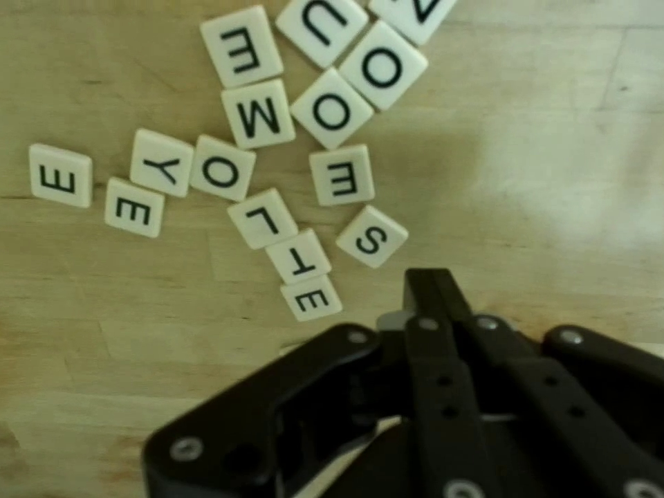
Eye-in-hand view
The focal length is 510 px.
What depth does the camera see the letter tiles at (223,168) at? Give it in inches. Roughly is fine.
Approximately 6 in.

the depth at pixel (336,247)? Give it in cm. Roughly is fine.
Its depth is about 18 cm.

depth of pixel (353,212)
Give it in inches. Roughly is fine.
Looks like 7 in.

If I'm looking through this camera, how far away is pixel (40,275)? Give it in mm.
Approximately 199 mm.

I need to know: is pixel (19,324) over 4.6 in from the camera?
Yes

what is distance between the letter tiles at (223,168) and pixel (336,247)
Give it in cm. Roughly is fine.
Roughly 5 cm in a straight line.

